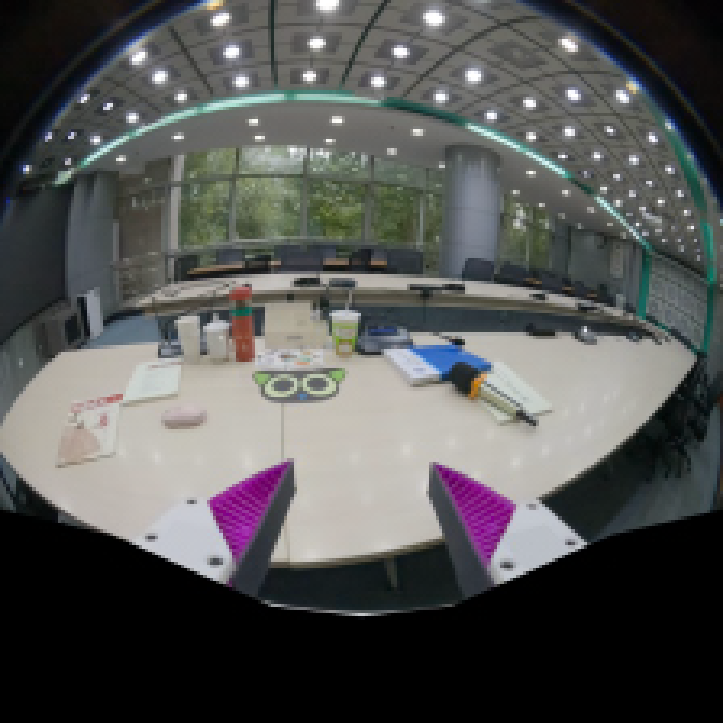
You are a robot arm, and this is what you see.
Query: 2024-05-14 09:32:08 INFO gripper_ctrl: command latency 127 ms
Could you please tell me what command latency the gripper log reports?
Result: The log reports a command latency of 127 ms.
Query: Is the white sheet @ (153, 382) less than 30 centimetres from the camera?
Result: No
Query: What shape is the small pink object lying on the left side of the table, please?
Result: The small pink object is a rounded oval.
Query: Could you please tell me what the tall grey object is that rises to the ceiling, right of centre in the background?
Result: A round pillar.
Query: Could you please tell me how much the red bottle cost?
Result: I'm sorry, but I can't tell the price of the red bottle from the photo.
